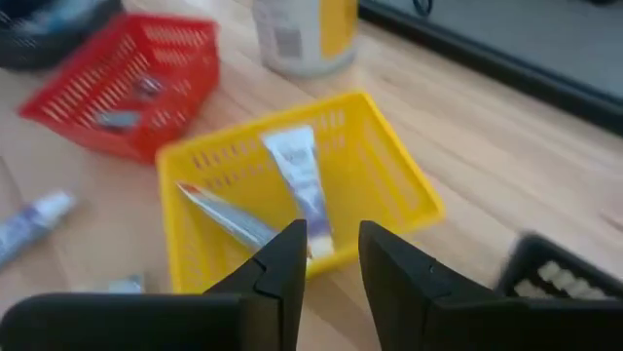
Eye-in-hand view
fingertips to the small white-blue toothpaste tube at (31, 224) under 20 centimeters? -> No
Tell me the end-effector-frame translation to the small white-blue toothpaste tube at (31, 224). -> Left 22.3 centimeters, down 6.3 centimeters, forward 11.5 centimeters
